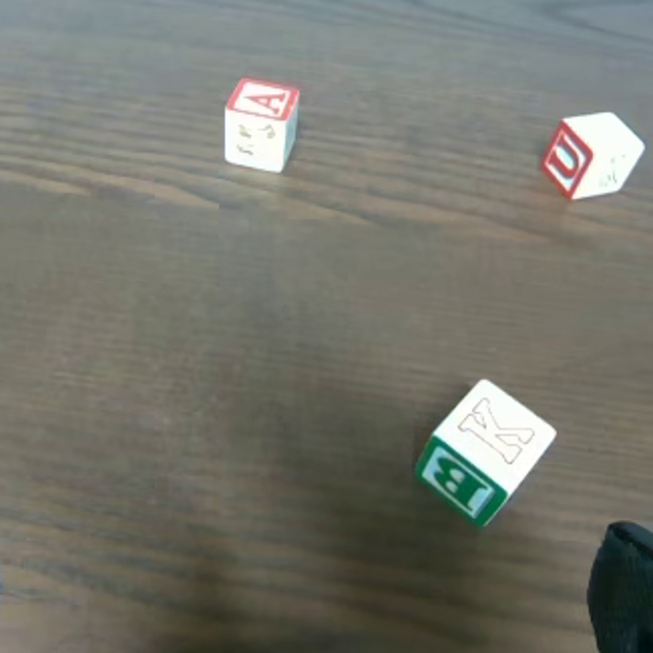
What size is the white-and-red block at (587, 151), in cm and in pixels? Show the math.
Real size: about 4.5 cm
Endpoints: (560, 124), (622, 186)
Apparent size = sqrt((622 - 560)^2 + (186 - 124)^2) = 88 px
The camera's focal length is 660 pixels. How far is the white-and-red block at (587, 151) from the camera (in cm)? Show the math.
Distance = focal length * real size / apparent size = 660 * 4.5 / 88 = 33.8 cm
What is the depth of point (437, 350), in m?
0.27
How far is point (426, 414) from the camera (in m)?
0.25
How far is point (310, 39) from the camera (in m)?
0.41
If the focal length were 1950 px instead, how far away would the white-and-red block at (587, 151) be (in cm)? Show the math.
Distance = focal length * real size / apparent size = 1950 * 4.5 / 88 = 99.7 cm
